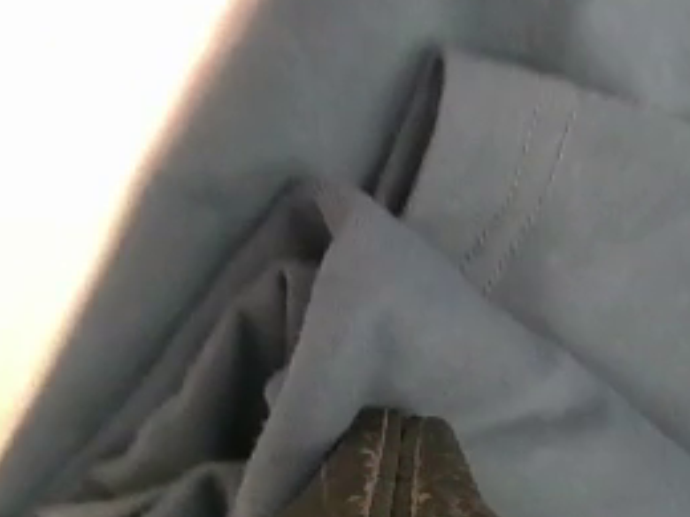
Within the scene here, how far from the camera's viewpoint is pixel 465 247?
16.1 cm

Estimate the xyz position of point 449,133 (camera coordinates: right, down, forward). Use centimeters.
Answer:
(1.6, -1.8, 15.4)

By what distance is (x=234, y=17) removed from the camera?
0.148m

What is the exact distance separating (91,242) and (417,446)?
0.058 meters

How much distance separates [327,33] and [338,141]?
0.015 m

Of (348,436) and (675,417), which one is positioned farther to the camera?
(675,417)

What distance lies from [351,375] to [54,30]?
5.9cm

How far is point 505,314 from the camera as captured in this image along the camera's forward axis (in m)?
0.156

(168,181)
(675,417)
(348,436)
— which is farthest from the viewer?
(675,417)

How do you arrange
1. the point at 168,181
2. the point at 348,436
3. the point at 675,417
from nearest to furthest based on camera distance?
the point at 348,436 → the point at 168,181 → the point at 675,417

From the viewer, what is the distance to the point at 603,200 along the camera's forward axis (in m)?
0.168

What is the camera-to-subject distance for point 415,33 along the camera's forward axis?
0.151 metres

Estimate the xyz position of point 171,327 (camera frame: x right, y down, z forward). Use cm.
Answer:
(-2.5, 1.0, 15.5)

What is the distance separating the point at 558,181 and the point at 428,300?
0.118 ft

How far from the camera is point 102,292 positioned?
0.153 m

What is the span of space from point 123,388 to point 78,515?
19 mm

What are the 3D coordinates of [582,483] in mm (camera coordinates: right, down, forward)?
(38, 36, 161)

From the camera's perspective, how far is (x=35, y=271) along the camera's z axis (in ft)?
0.495

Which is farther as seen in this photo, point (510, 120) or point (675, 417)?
point (675, 417)

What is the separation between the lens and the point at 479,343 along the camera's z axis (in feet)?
0.484

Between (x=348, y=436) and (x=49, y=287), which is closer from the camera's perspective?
(x=348, y=436)

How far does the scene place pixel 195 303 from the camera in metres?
0.155

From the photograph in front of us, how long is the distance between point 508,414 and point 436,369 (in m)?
0.016
